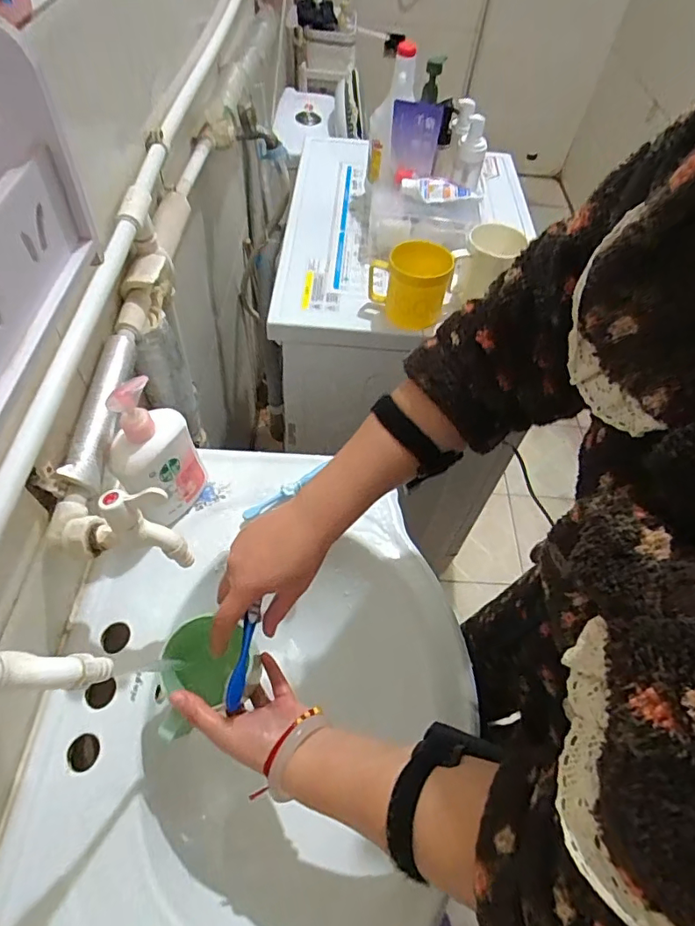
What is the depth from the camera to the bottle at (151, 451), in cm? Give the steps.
Edges: (107, 400), (194, 505)
Actual span across the line of sight ≈ 15.0 cm
Span in pixels = √((194 − 107)² + (505 − 400)²) = 136 px
Focal length ≈ 510 px
Distance = focal length × actual span ÷ span in pixels = 510 × 15.0 ÷ 136 = 56.2 cm
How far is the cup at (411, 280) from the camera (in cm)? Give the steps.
Edges: (411, 240), (411, 331)
Actual span across the line of sight ≈ 12.7 cm
Span in pixels = 331 − 240 = 91 px
Distance = focal length × actual span ÷ span in pixels = 510 × 12.7 ÷ 91 = 71.2 cm
